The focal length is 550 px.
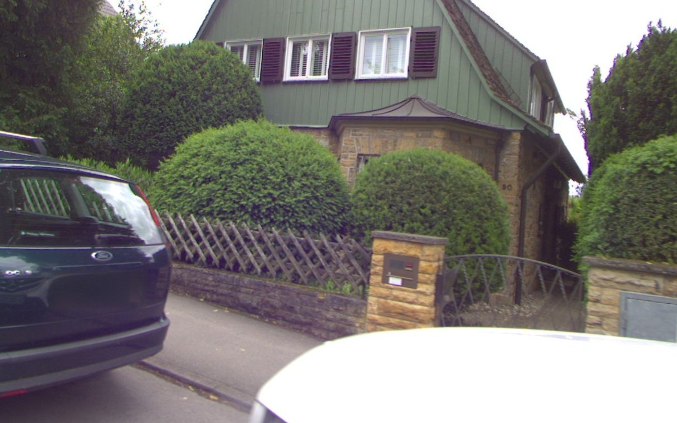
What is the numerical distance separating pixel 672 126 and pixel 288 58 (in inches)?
340

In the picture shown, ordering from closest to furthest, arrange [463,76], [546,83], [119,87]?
[463,76]
[119,87]
[546,83]

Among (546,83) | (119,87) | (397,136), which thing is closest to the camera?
(397,136)

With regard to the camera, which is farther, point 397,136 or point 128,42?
point 128,42

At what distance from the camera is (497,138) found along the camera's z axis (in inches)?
423

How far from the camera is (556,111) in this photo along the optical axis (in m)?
19.3

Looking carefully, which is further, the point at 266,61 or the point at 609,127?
the point at 609,127

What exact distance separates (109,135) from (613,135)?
12.6 metres

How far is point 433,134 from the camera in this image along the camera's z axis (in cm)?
1004

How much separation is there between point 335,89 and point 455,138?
3365 mm

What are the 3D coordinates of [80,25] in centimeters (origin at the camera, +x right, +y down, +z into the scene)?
(-553, -383, 1110)

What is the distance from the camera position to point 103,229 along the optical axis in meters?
3.79

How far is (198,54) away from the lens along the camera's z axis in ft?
36.1

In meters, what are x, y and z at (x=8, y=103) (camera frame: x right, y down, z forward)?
(-6.73, -2.10, 10.51)

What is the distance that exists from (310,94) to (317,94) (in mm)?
175

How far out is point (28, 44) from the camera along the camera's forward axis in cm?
1074

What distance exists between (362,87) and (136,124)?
4.91 meters

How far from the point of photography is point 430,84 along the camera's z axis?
1140cm

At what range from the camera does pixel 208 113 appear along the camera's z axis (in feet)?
34.8

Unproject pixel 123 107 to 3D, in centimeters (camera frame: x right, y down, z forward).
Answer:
(-470, -219, 1151)

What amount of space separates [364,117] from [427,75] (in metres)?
1.96

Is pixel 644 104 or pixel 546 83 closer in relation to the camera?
pixel 644 104

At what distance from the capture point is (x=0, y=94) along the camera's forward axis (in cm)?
1038
